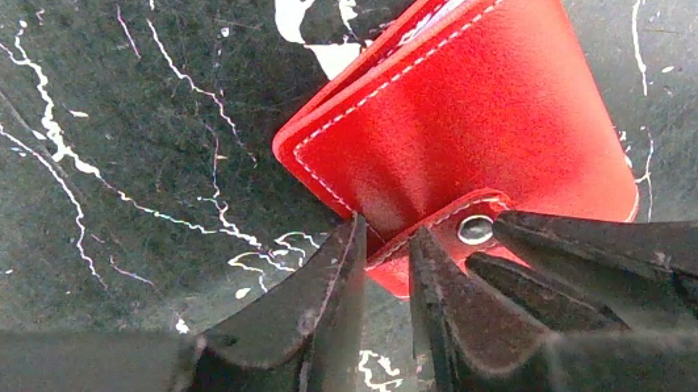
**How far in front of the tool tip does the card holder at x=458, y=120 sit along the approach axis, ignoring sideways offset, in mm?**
I'd say 10 mm.

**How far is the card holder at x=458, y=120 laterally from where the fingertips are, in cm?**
1.8 cm right, roughly.

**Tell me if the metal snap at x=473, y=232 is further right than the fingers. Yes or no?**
Yes.

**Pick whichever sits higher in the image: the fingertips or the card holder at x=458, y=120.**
The card holder at x=458, y=120 is higher in the image.

